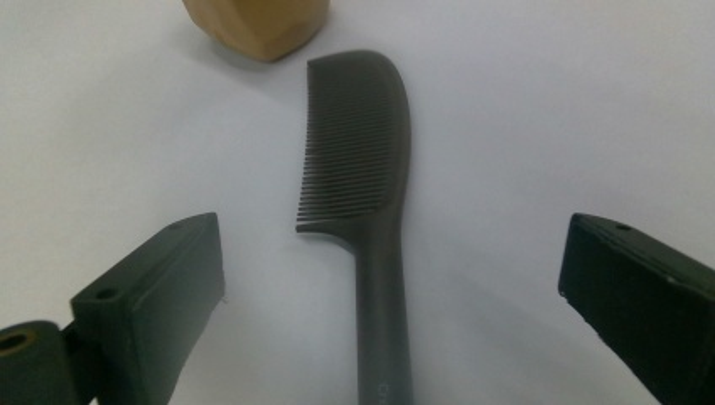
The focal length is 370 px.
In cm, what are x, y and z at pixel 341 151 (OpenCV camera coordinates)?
(-0.7, -2.5, 17.4)

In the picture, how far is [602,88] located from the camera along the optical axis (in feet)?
0.567

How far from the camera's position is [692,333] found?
2.45 inches

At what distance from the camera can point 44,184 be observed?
0.201 metres

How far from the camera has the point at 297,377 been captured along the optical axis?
0.142 m

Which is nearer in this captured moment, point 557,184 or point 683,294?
point 683,294

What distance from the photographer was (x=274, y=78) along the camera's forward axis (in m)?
0.208

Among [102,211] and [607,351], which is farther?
[102,211]

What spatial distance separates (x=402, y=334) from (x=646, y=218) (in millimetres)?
109

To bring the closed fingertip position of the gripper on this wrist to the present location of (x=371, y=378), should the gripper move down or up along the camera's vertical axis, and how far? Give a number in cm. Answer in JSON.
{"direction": "down", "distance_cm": 5.3}

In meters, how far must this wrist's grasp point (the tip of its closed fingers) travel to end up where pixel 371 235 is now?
0.037

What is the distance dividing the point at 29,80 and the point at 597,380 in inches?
13.82

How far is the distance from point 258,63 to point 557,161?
16.8cm

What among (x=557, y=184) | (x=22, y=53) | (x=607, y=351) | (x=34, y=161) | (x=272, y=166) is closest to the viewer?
(x=607, y=351)

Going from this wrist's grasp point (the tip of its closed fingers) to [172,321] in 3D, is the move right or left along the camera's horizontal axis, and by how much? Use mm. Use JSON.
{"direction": "left", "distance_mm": 44}

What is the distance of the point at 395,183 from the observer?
0.162 meters

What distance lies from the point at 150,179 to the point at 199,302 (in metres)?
0.137

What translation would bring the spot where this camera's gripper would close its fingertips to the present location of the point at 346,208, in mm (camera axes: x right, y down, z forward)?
(-13, -6, 45)

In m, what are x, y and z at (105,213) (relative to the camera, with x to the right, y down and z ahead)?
(-0.129, 0.005, 0.187)

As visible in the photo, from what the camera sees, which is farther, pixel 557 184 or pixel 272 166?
pixel 272 166

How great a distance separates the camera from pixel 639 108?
0.166 m

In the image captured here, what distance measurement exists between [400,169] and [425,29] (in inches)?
3.67

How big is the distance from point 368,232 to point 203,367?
87 mm

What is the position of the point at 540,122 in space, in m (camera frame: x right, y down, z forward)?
(0.086, -0.038, 0.171)

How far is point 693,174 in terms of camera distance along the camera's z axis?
0.150m

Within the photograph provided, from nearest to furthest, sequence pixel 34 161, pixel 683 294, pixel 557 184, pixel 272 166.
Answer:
pixel 683 294 → pixel 557 184 → pixel 272 166 → pixel 34 161

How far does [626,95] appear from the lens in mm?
169
